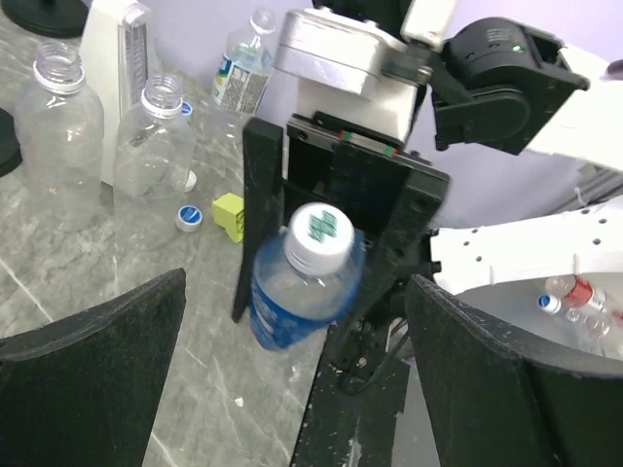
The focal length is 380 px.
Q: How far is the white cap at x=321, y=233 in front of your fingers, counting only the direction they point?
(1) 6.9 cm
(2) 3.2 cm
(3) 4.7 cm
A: 2
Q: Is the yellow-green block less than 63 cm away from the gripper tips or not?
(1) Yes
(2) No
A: 1
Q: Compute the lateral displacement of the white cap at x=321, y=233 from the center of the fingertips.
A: 1.1 cm right
